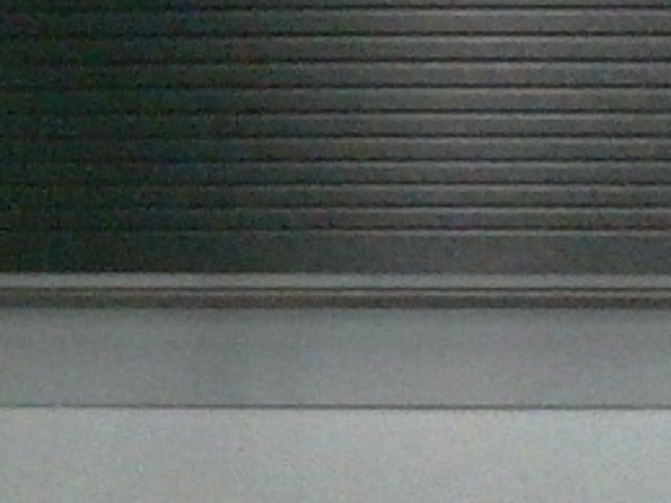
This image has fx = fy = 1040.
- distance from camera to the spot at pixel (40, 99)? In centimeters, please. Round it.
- 90 centimeters
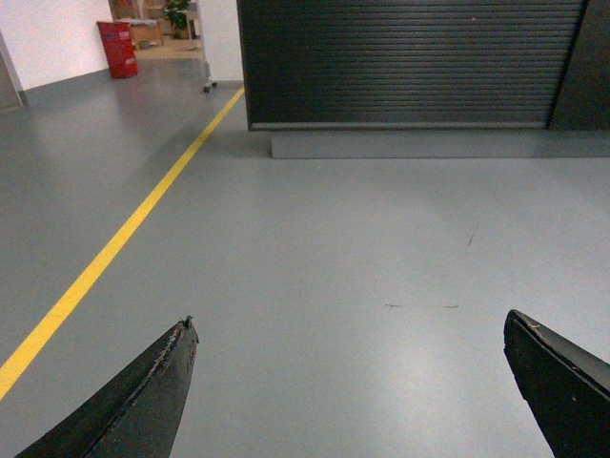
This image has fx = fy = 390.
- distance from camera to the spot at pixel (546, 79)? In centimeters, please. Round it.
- 157 centimeters
